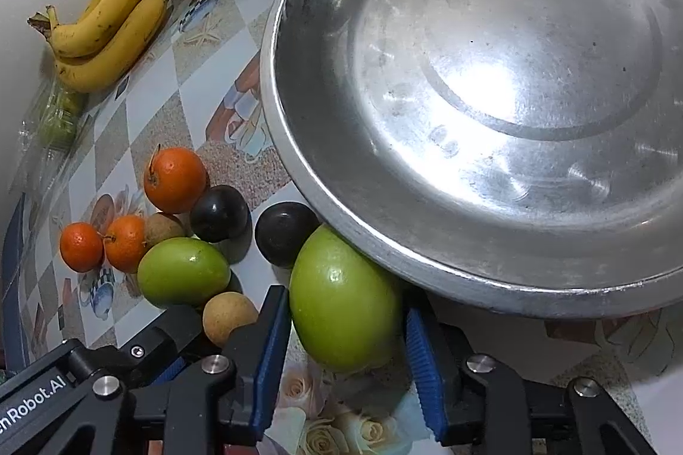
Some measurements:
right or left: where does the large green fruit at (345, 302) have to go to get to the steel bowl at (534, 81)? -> right
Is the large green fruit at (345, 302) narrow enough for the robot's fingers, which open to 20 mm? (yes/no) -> no
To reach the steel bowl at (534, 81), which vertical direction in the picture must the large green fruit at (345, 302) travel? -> up
